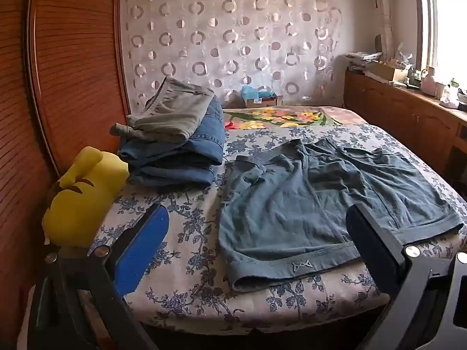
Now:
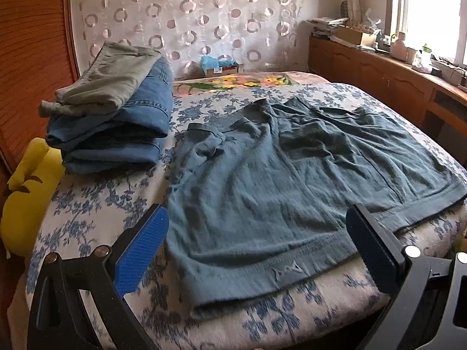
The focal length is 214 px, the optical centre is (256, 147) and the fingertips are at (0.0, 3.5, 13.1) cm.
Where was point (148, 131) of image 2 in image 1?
[207, 159]
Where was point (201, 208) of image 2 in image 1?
[246, 219]
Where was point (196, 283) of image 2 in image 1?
[240, 266]
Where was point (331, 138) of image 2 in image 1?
[348, 175]
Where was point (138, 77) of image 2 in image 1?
[199, 115]
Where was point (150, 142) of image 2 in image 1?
[207, 168]
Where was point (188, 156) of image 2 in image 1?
[237, 181]
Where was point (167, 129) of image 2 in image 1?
[221, 159]
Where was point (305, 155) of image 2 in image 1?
[326, 187]
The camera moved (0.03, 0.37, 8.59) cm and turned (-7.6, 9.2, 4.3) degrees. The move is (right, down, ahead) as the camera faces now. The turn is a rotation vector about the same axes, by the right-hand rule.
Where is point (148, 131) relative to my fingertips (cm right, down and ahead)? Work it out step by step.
Match in image 1: (207, 159)
Lens distortion: too large to triangulate
Depth by eye ≈ 25.0 cm
Right of the camera ≈ -14.0 cm
Down from the camera ≈ -2.1 cm
From the fingertips = (right, down, depth) - fingertips = (-14.0, -2.1, 25.0) - (0.0, 3.5, 13.1) = (-14.0, -5.6, 11.9) cm
Between the fingers? no
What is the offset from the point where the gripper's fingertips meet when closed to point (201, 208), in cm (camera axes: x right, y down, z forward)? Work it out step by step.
Match in image 1: (246, 219)
Lens distortion: too large to triangulate
Depth by eye ≈ 19.8 cm
Right of the camera ≈ -5.4 cm
Down from the camera ≈ 5.9 cm
From the fingertips = (right, down, depth) - fingertips = (-5.4, 5.9, 19.8) - (0.0, 3.5, 13.1) = (-5.4, 2.4, 6.7) cm
Between the fingers? no
